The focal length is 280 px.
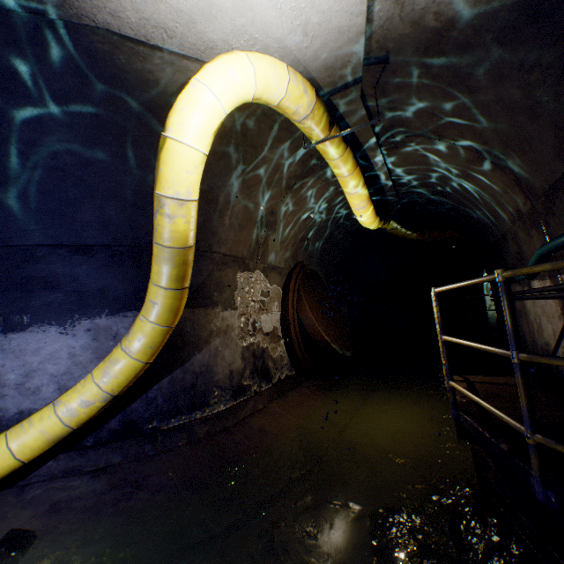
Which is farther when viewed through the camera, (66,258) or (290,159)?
(290,159)

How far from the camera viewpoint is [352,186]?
15.8 feet

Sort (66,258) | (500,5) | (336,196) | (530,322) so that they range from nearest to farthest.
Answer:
(500,5), (66,258), (530,322), (336,196)

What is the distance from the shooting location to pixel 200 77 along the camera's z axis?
2463 millimetres

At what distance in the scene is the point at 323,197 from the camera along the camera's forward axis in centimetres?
637

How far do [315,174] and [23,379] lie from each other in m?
5.37

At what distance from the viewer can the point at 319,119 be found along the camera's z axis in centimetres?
350

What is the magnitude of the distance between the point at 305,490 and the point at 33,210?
473 cm

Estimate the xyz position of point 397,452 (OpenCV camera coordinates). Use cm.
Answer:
(166, 245, 406)

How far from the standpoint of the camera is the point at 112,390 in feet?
10.3

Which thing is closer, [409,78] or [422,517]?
[422,517]

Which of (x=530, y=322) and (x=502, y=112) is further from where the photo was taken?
(x=530, y=322)

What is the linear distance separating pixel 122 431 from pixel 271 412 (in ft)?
7.85

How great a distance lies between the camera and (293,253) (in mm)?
6949

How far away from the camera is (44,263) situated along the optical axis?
3.55 meters

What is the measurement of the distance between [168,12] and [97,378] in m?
3.61

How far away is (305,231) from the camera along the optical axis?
22.8 feet

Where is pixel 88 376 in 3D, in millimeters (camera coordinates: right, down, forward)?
(-2170, 1063, 3164)

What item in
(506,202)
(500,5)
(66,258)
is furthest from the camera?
(506,202)

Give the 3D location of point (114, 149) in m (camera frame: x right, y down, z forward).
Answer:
(-2.04, -1.61, 3.43)

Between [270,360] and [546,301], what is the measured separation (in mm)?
4639

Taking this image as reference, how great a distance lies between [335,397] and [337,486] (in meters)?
3.07

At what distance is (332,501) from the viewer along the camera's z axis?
3121 mm
